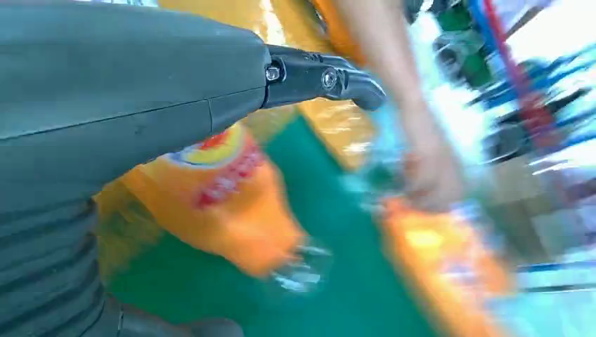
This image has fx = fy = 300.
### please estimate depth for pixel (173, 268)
About 209 millimeters

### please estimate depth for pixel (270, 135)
About 318 millimeters

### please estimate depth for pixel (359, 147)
About 434 millimeters

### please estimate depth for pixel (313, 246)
About 314 millimeters

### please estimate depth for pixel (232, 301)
About 231 millimeters

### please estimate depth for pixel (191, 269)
About 217 millimeters

